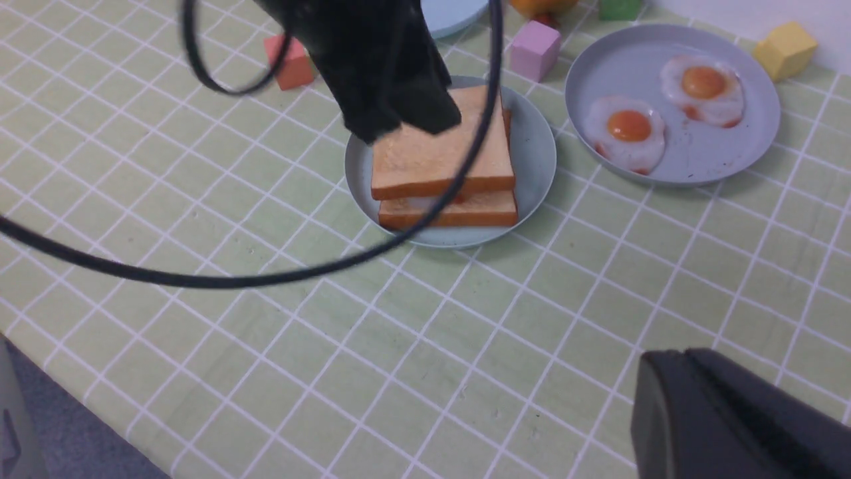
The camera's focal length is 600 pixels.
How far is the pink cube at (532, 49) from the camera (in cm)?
58.8
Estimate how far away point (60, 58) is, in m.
0.638
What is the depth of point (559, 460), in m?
0.418
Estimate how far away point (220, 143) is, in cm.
57.1
